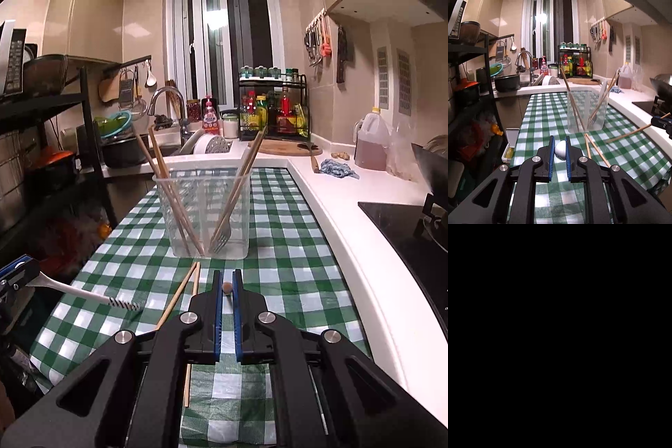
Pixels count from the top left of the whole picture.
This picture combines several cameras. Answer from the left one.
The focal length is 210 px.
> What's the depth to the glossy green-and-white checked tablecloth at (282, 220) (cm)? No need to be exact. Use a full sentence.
In this image, the depth of the glossy green-and-white checked tablecloth at (282, 220) is roughly 47 centimetres.
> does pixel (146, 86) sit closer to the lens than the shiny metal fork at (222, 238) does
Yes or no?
No.
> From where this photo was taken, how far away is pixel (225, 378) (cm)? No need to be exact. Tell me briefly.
Pixel (225, 378) sits 19 centimetres from the camera.
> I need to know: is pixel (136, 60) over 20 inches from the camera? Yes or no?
Yes.
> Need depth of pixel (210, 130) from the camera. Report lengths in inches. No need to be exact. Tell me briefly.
Pixel (210, 130) appears at a camera distance of 47 inches.
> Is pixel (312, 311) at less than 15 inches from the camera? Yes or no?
Yes.
